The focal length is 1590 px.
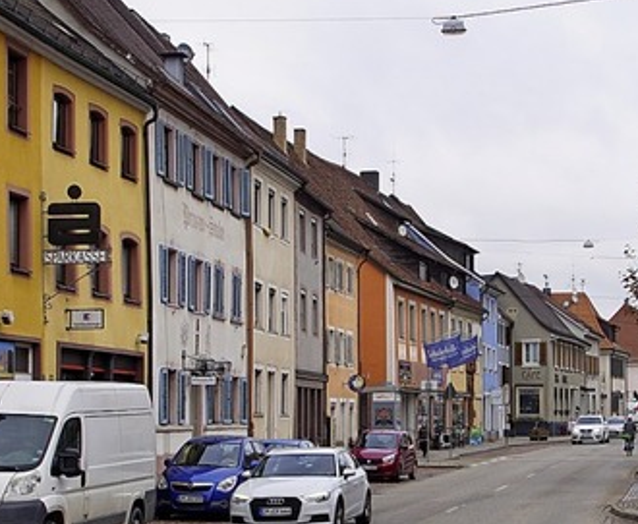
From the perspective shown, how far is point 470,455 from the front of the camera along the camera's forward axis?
7450cm

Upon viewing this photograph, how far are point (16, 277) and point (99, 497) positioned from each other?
32.0 feet

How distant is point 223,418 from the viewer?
150 ft

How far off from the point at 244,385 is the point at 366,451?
4208mm

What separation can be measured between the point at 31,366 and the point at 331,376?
32.5m

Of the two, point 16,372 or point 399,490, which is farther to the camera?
point 399,490

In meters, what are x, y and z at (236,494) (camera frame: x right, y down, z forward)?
(-1.33, 3.76, 25.70)

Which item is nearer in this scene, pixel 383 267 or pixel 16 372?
pixel 16 372

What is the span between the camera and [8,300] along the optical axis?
29.7 m

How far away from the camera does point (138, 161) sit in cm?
3832

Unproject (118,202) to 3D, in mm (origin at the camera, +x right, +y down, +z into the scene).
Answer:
(-4615, -1387, 36740)

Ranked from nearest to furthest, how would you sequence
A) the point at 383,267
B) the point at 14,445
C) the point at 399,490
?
the point at 14,445 < the point at 399,490 < the point at 383,267

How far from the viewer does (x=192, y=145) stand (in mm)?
43254

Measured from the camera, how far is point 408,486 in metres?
46.2

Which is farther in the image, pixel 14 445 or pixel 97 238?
pixel 97 238

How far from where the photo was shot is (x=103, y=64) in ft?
116

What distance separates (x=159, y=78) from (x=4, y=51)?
10.4m

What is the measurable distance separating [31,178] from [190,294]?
1196cm

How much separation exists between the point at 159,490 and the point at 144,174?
32.8ft

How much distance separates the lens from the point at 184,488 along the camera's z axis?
30.4 m

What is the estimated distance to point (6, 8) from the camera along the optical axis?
96.0 ft

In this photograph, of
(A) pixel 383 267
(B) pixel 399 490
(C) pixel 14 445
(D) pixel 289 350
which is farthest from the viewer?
(A) pixel 383 267

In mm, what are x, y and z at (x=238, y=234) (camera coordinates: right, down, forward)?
(-2438, -821, 48512)
